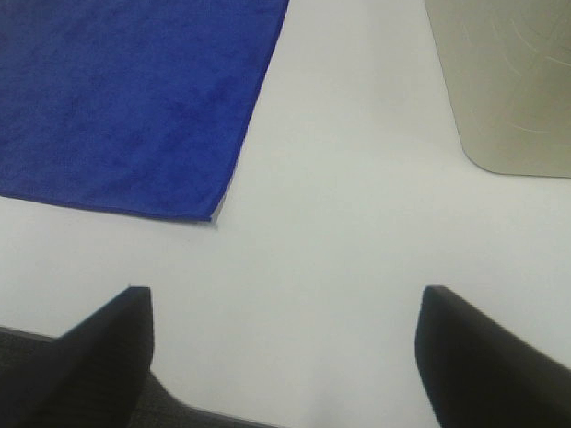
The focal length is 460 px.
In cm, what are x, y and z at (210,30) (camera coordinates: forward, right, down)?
(48.5, -8.0, -19.4)

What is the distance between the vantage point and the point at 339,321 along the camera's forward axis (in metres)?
0.351

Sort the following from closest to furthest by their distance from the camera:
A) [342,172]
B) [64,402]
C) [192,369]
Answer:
1. [64,402]
2. [192,369]
3. [342,172]

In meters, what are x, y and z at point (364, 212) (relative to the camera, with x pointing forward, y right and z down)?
(0.401, 0.069, -0.002)

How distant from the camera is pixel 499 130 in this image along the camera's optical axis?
350 mm

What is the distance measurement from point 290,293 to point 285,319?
0.022 metres

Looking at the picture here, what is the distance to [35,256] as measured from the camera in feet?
1.242

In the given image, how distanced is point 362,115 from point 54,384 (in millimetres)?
412

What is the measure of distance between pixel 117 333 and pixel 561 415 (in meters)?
0.081

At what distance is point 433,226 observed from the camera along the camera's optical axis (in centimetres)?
38.9

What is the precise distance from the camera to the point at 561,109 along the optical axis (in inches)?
12.33

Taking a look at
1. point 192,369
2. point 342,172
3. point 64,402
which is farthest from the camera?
point 342,172

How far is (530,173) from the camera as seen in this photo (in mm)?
386

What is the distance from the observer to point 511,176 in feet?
1.291

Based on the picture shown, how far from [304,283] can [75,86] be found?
29.0 cm

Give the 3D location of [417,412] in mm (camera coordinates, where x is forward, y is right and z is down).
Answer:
(314, 88, 132)

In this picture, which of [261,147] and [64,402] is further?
[261,147]

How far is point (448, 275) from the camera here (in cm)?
36.6

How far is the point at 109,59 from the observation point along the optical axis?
18.13 inches

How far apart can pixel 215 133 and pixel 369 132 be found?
0.484 feet

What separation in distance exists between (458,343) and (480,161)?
324mm

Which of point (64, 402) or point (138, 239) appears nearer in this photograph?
point (64, 402)
